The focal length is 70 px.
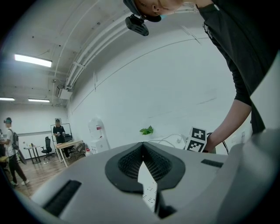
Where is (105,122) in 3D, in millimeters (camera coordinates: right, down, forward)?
(-804, 264, 1375)

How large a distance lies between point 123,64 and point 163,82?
36.47 inches

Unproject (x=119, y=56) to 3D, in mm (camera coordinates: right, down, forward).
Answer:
(-512, -1301, 1258)

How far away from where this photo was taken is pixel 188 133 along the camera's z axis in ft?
2.48

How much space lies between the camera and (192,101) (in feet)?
2.44

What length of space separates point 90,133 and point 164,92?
5.398ft

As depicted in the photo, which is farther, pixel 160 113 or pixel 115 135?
pixel 115 135

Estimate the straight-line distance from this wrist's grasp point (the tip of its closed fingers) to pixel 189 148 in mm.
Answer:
202

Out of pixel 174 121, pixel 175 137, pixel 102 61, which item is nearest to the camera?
pixel 175 137

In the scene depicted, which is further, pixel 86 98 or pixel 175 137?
pixel 86 98

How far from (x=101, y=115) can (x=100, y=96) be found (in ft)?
1.58

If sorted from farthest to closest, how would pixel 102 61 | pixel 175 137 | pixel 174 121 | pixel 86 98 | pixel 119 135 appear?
pixel 86 98, pixel 102 61, pixel 119 135, pixel 174 121, pixel 175 137

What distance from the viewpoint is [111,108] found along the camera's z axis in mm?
1293

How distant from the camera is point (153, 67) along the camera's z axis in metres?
0.95

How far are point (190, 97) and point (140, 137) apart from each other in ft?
3.07

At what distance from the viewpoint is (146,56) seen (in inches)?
39.44

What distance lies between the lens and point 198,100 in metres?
0.71

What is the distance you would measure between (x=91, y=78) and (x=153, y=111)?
2.13 meters

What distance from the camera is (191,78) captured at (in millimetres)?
735

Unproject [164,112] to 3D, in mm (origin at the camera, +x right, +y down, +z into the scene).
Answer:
(328, 22, 895)

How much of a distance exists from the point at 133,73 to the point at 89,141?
2.45 meters

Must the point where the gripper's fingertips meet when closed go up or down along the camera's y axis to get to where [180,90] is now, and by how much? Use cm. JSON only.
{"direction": "up", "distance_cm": 33.2}

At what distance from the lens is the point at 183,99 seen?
78.9 centimetres

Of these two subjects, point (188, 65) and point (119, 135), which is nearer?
point (188, 65)

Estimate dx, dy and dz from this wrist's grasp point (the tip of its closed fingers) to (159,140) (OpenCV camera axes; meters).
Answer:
(0.235, 0.323, 0.696)

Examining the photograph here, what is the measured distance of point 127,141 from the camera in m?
1.14

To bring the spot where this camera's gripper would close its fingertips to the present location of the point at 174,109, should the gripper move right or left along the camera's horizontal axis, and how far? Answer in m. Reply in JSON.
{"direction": "right", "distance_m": 0.447}
